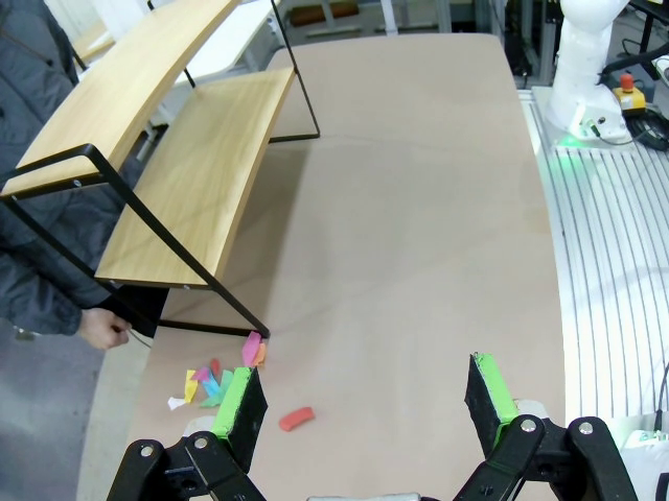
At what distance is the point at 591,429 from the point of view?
0.078m

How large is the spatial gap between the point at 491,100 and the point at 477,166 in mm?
193

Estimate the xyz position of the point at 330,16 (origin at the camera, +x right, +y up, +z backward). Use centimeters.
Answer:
(-6.7, 209.1, -282.7)

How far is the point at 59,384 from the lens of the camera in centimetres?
153.7

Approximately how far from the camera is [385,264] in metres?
0.534

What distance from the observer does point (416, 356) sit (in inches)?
18.00

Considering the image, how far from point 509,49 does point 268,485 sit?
93.25 inches

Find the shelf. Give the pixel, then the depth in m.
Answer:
(188, 157), 0.510 m

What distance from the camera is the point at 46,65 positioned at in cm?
43.8

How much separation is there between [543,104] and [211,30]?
2.719 ft

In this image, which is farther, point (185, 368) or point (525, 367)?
point (185, 368)

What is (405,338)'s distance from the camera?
47.3 cm

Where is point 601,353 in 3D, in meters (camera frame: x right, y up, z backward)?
(0.440, -0.161, -0.514)

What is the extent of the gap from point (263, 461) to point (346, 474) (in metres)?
0.107

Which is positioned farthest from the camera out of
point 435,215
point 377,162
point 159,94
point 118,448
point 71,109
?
point 118,448

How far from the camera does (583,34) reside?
54.8 cm

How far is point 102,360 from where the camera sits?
1.553 m

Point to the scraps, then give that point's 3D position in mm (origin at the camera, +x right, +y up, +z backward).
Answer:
[214, 381], at (-173, -174, -493)

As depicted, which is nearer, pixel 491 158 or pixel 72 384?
pixel 491 158
